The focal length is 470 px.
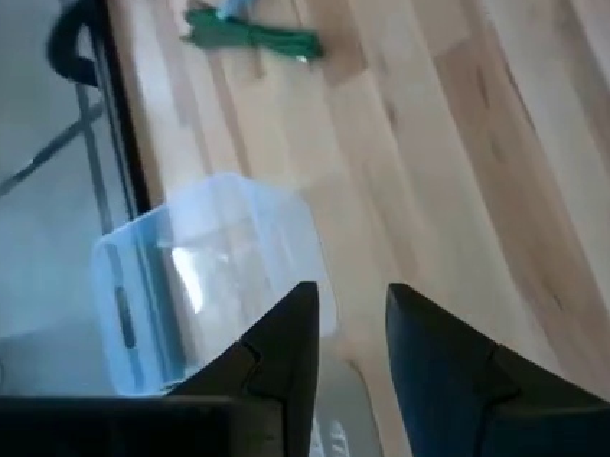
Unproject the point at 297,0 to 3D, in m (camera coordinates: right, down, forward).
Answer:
(-0.006, -0.195, 0.401)

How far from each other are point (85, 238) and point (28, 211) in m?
0.56

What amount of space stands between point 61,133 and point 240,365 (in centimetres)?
255.9

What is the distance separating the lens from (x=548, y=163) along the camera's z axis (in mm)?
287

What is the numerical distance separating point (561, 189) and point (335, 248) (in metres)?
0.17

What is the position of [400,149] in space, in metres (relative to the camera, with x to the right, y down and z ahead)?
(0.070, -0.058, 0.344)

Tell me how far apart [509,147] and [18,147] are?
281.5cm

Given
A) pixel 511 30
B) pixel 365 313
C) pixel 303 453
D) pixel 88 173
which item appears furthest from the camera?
pixel 88 173

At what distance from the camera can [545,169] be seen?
0.29m

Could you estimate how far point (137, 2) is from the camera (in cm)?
52.8

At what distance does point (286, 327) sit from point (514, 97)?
0.28m

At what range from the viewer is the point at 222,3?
45.0 centimetres

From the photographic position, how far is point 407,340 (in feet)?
0.28

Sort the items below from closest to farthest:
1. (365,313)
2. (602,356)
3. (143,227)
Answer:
(602,356) → (365,313) → (143,227)

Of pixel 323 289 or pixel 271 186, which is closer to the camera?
pixel 323 289

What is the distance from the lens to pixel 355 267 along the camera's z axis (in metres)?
0.36

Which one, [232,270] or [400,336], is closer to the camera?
[400,336]

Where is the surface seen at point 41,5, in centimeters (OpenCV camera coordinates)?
(-138.4, -117.4, 246.5)

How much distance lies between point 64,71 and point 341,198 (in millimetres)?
415

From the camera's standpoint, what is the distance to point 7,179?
2577 mm

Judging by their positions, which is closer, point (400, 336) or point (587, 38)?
point (400, 336)

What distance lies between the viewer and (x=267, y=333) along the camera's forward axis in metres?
0.08

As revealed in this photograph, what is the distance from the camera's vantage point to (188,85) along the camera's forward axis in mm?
476
